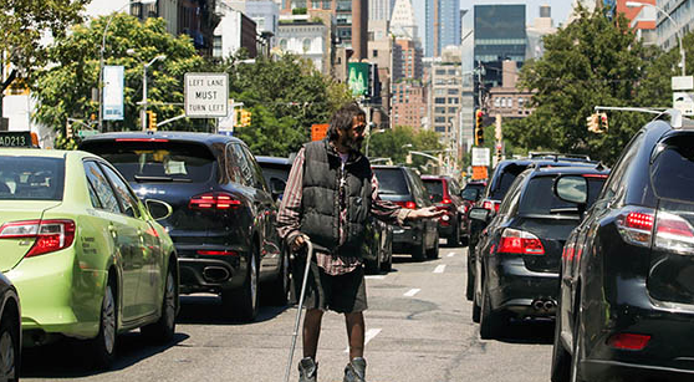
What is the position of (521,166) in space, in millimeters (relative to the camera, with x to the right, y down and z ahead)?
(2382, -339, 19639)

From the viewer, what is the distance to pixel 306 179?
8967mm

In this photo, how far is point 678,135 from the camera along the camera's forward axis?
23.9ft

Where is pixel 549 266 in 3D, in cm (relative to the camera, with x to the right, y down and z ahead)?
(164, 62, 1172)

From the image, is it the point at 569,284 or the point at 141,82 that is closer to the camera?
the point at 569,284

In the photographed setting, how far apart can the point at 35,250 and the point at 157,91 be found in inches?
2629

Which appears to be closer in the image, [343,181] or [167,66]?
[343,181]

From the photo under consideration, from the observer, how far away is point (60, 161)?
32.5ft

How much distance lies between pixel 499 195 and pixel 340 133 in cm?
1068

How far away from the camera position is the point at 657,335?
6.56 m

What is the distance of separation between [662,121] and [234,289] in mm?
6316

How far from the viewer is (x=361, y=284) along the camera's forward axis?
902 cm

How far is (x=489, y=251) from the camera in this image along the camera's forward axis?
12.4m

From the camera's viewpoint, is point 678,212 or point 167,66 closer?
point 678,212

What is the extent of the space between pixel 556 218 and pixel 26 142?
2678 centimetres

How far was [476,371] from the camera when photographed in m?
10.3

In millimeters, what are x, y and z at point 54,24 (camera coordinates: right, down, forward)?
(-6791, -3864, 33330)

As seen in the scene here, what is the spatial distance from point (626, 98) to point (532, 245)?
69196 mm

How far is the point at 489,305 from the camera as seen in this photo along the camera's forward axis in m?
12.3

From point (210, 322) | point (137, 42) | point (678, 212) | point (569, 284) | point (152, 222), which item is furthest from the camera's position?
point (137, 42)

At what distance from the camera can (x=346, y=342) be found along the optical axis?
39.7ft

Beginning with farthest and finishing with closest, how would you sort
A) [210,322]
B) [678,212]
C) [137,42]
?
[137,42], [210,322], [678,212]

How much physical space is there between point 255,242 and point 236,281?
695 millimetres
